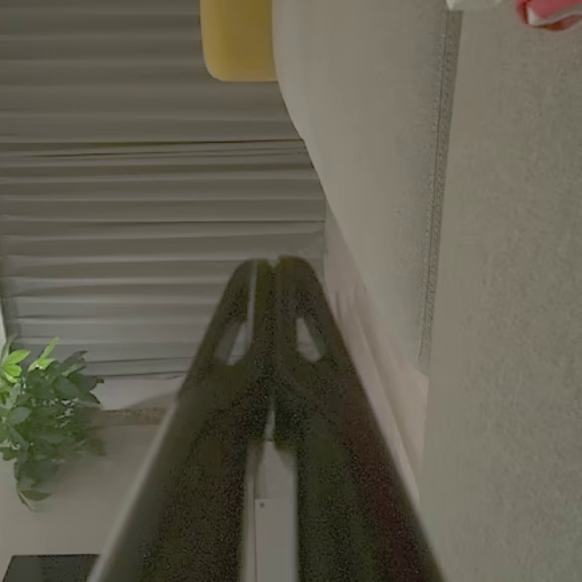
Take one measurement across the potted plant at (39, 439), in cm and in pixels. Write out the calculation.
Real size ≈ 70.9 cm
Opposite edges: (36, 357), (42, 500)
Size in pixels = √((42 − 36)² + (500 − 357)²) = 143 px
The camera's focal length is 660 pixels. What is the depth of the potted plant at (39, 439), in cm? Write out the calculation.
Depth = focal length × real size ÷ size in pixels = 660 × 70.9 ÷ 143 = 327.2 cm
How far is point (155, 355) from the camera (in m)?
4.319
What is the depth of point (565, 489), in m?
0.236
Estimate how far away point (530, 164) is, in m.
0.265
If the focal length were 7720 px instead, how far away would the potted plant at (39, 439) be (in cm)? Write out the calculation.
Depth = focal length × real size ÷ size in pixels = 7720 × 70.9 ÷ 143 = 3827.6 cm
